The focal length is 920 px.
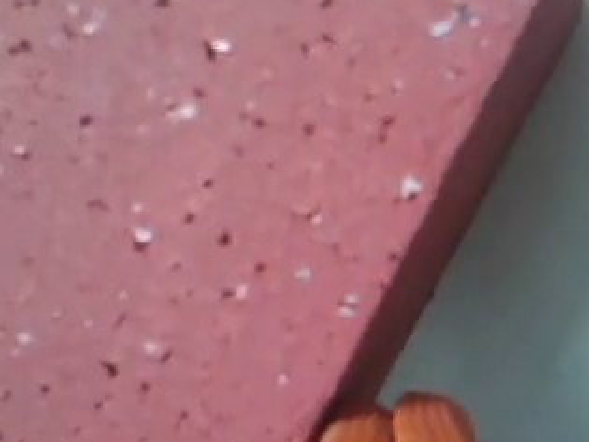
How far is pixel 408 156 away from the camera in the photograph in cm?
10.4

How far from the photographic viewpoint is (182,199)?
114 millimetres

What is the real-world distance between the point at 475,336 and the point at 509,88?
0.052 meters

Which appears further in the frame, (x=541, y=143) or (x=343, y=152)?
(x=541, y=143)

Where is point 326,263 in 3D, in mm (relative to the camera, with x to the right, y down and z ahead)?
(4, 5, 108)

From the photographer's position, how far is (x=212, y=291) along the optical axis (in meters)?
0.114

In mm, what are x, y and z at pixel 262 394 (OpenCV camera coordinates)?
(-4, 21, 113)

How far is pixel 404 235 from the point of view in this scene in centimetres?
10.5

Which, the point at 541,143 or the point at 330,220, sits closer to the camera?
the point at 330,220

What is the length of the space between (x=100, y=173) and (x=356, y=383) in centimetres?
4.1

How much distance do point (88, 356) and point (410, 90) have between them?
0.173 ft

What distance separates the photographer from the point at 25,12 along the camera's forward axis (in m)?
0.118

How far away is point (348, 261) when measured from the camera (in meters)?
0.108

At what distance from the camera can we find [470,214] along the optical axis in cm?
13.8

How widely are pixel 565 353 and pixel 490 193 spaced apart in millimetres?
28

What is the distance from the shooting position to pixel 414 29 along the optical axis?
10.2 cm

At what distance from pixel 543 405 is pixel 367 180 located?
0.063m

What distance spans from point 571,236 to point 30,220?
0.258 feet

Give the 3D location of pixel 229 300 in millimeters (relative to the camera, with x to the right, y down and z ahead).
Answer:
(-8, 10, 113)

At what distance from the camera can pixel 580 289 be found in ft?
0.465
